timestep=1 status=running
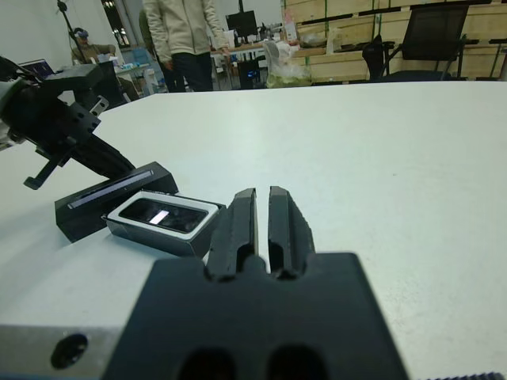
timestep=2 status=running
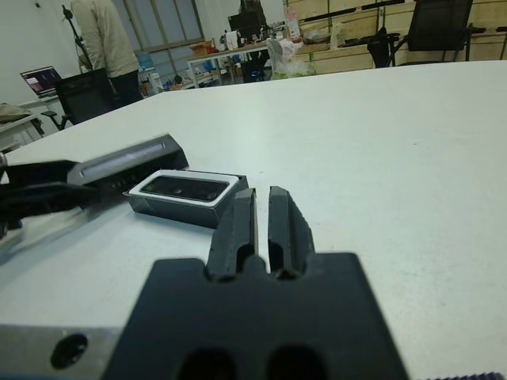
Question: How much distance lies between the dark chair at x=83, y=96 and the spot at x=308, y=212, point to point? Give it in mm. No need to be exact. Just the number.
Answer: 2275

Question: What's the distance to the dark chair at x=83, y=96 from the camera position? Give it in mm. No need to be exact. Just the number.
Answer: 1775

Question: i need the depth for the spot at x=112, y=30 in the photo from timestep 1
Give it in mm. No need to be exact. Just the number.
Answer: 3343

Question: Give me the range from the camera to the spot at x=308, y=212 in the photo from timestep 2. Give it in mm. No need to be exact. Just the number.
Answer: 176

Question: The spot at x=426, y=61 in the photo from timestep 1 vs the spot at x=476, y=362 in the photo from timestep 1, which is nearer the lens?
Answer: spot at x=476, y=362 in the photo from timestep 1

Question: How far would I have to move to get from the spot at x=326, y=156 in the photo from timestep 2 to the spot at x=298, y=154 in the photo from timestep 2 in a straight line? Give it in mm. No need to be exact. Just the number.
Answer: 32

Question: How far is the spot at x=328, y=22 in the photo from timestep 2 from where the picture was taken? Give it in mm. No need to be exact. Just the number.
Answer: 2710

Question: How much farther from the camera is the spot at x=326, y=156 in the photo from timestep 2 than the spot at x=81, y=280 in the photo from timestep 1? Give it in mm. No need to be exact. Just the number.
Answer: 67

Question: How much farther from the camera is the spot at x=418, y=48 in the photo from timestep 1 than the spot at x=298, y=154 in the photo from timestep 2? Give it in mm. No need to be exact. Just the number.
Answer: 1688

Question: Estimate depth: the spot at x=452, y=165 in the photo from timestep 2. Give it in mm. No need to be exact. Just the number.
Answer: 194

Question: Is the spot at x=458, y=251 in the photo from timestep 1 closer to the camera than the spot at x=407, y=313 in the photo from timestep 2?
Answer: No

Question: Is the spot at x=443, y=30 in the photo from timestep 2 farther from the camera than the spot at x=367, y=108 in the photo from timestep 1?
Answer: Yes

